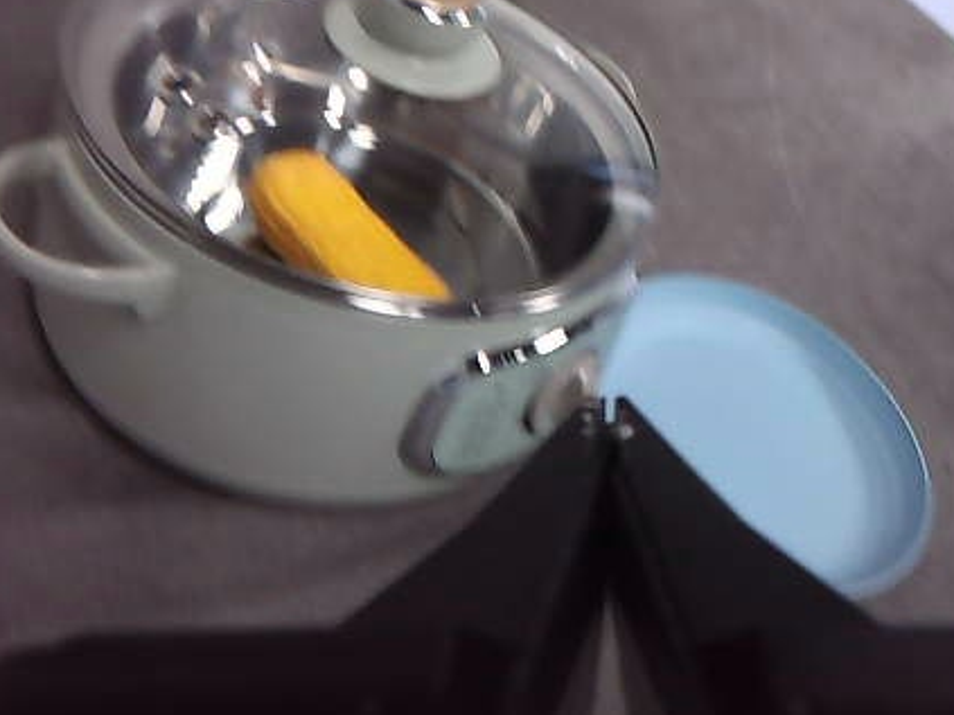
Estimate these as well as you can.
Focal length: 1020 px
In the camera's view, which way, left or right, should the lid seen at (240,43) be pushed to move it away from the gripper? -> Left.
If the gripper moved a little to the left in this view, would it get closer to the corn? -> Yes.
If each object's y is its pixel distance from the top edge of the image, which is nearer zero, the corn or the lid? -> The lid.
